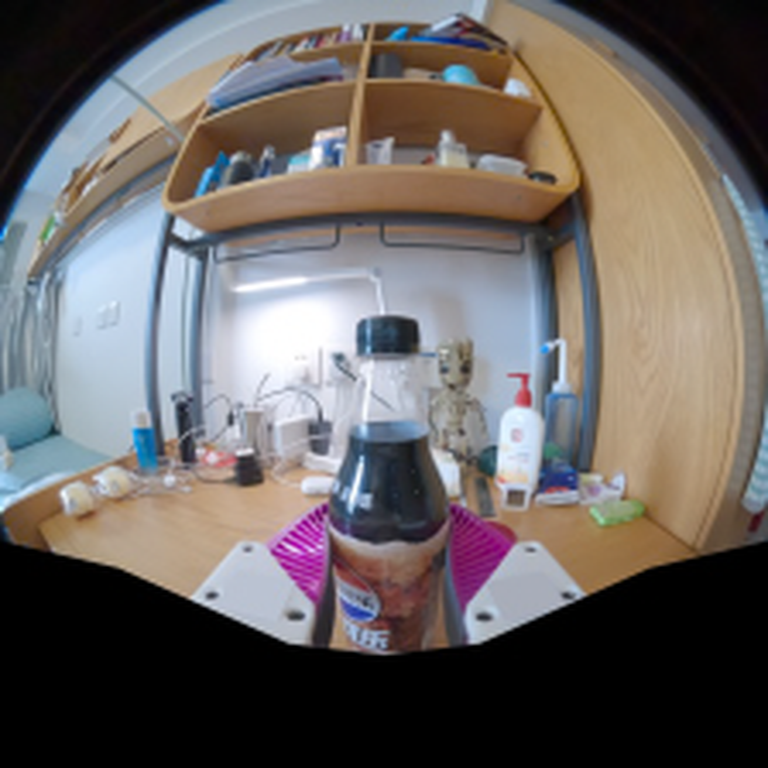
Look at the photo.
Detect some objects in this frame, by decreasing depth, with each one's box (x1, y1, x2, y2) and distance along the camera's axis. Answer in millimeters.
white power adapter: [302, 453, 339, 473]; 569 mm
white power adapter: [271, 415, 312, 463]; 562 mm
blue pump bottle: [542, 339, 579, 473]; 477 mm
white power adapter: [302, 477, 336, 494]; 459 mm
white pump bottle: [494, 374, 545, 511]; 432 mm
blue small box: [538, 466, 579, 494]; 431 mm
blue spray can: [130, 408, 158, 470]; 414 mm
green packet: [590, 501, 645, 525]; 305 mm

